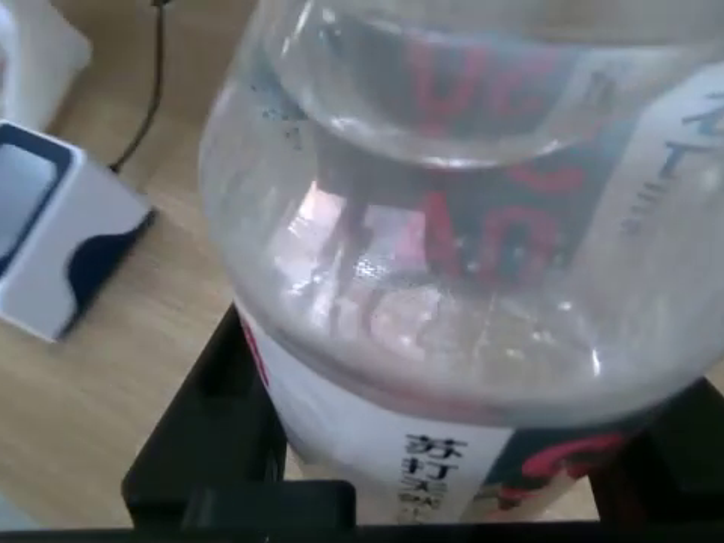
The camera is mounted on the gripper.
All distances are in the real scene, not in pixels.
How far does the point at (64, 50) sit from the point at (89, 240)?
19.8 cm
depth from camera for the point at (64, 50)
40.4 cm
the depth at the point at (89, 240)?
31.0 cm
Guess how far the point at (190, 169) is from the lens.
36.7 cm
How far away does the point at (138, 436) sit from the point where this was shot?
28.2 cm
